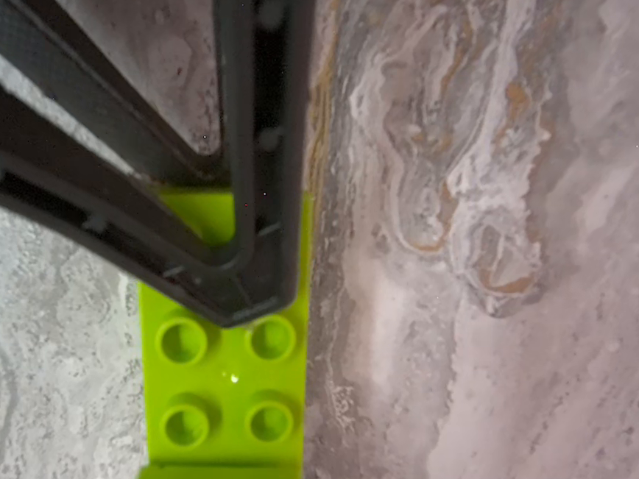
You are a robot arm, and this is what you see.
What depth would a depth sensor at the camera report for the point at (9,415), in centimetres?
11.8 cm
What's the z-distance of the point at (577,105) from the camera, in centimetres?
14.5 cm
distance camera the point at (300,430)
In centimetres, please.
9.6 cm
Please report the distance between the lens and the point at (543,135). In centimetres, please.
14.4 cm
If you stretched a string from the point at (408,137) straight to the point at (9,415), how long would it be, in centimetres?
12.6 cm
From where this photo was taken, how far away is the point at (408,137), in centimetres?
13.5 cm
Say whether the point at (93,316) is located less than 30 cm from the camera that shot this.
Yes
If I'm looking through this camera, how far away is the point at (467,42), in centimetres?
13.5 cm
